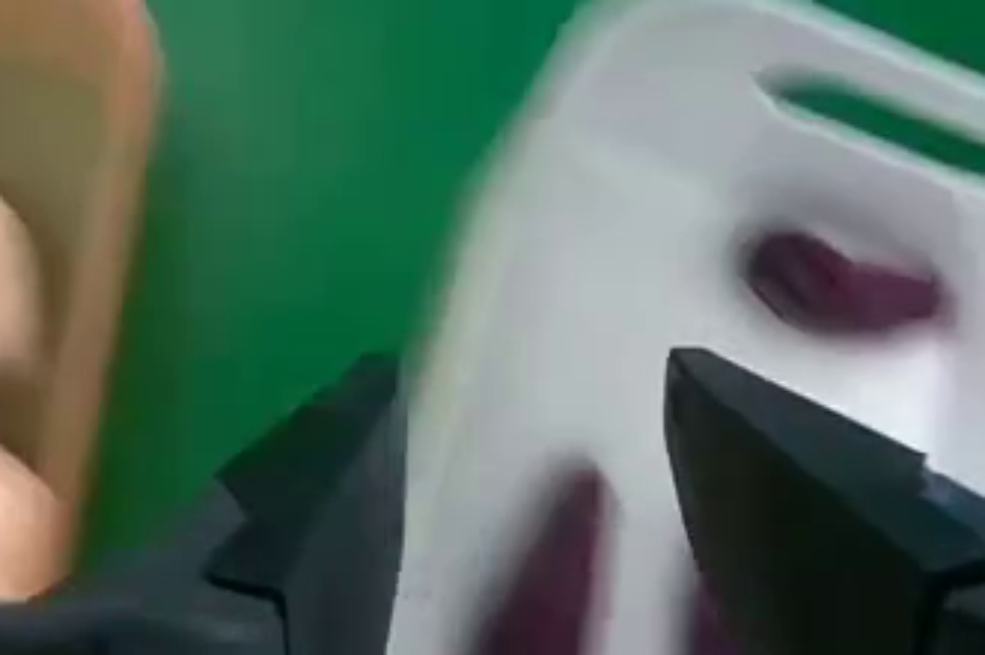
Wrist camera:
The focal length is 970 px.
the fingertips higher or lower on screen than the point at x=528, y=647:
higher
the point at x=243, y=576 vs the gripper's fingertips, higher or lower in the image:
lower
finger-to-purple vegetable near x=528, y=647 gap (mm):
118
